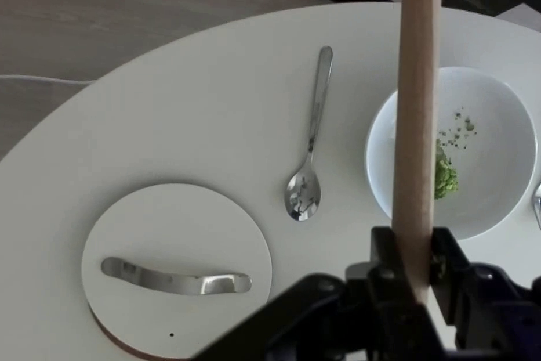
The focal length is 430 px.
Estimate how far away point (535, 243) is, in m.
0.518
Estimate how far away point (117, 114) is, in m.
0.444
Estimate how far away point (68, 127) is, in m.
0.443
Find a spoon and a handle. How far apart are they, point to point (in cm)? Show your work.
Spoon: at (304, 189), depth ≈ 46.6 cm
Handle: at (327, 54), depth ≈ 44.8 cm
Gap in the image plane ≈ 14.4 cm
Depth gap = 46.6 − 44.8 = 1.8 cm
Total distance = √(gap in the image plane² + depth gap²) = √(14.4² + 1.8²) = 14.5 cm
